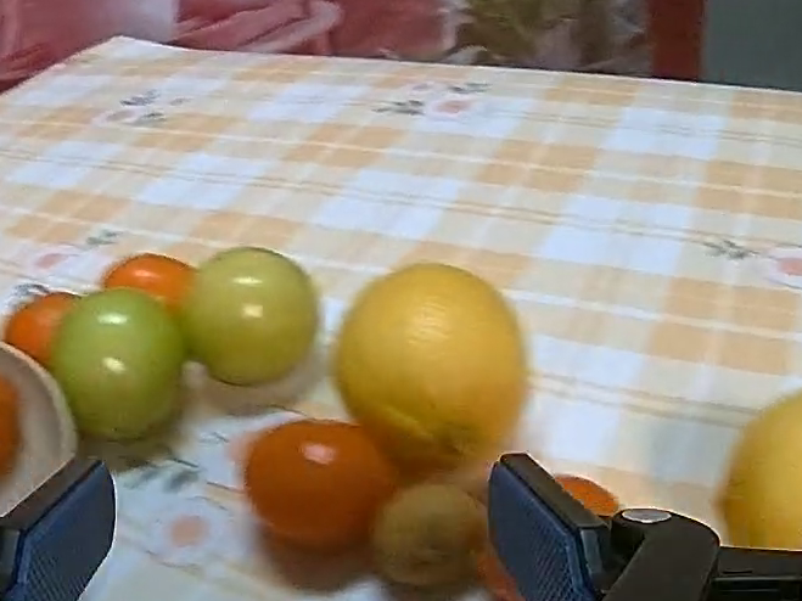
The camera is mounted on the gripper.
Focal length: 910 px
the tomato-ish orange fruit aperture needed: 39 mm.
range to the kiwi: 213 mm.
